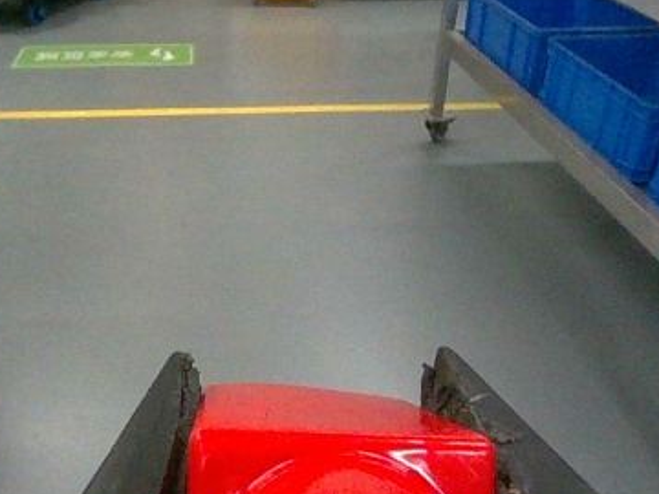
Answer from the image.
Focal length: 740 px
I want to know how far the spot at (x=348, y=482) is from the camera.
[A] 1.2 inches
[B] 0.8 inches
[C] 1.9 inches
[D] 2.8 inches
Answer: [D] 2.8 inches
I want to know how far the spot at (x=339, y=451) is from the camera.
[A] 1.4 inches
[B] 3.0 inches
Answer: [B] 3.0 inches
I want to know how far the spot at (x=475, y=478) is from the camera.
[A] 4.4 inches
[B] 2.0 inches
[C] 3.0 inches
Answer: [C] 3.0 inches
I want to know how far the spot at (x=594, y=130) is from the camera.
[A] 111.2 inches
[B] 64.6 inches
Answer: [B] 64.6 inches
I want to know how far the spot at (x=625, y=176) is from the camera.
[A] 110.2 inches
[B] 60.8 inches
[C] 199.8 inches
Answer: [B] 60.8 inches
